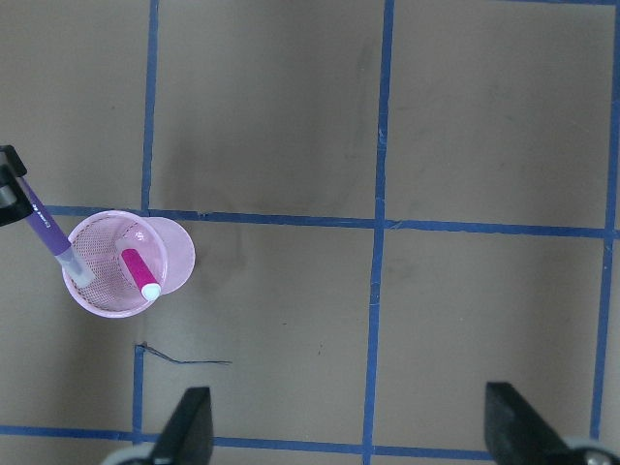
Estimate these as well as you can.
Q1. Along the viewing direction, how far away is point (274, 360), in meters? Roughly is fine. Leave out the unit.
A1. 0.48

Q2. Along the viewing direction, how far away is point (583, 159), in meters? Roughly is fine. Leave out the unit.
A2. 0.46

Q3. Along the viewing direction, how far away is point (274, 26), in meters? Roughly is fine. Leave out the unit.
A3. 0.46

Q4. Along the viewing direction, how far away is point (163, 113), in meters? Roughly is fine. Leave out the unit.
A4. 0.47

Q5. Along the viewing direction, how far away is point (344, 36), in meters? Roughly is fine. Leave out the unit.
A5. 0.46

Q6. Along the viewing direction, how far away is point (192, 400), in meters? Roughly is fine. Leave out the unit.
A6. 0.14

